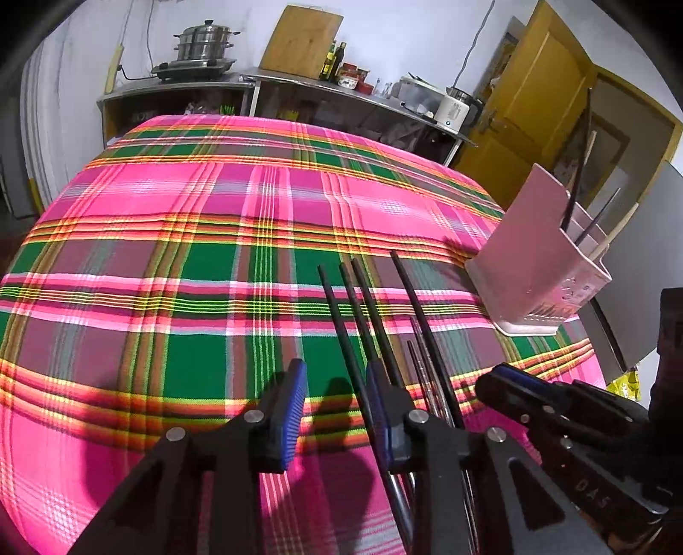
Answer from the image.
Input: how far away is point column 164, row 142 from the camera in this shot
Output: About 252 mm
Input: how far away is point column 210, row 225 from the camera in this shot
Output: About 184 mm
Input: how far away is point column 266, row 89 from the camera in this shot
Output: About 954 mm
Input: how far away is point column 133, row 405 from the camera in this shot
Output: About 96 mm
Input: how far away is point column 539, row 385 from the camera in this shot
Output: About 114 mm
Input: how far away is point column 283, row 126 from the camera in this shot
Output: About 385 mm
